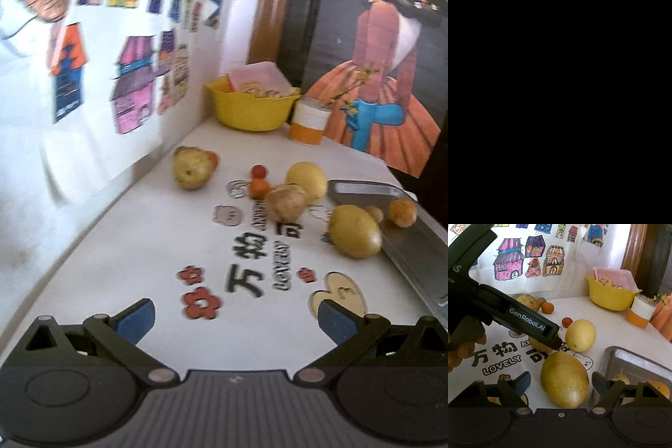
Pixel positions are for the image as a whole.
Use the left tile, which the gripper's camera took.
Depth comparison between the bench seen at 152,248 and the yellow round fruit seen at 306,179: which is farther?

the yellow round fruit

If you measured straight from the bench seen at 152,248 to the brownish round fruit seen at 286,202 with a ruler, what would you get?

14.7 cm

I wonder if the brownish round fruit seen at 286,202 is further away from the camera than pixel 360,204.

no

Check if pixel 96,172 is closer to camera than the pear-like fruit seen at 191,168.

yes

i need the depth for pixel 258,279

22.4 cm

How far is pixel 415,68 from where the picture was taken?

59.8 cm

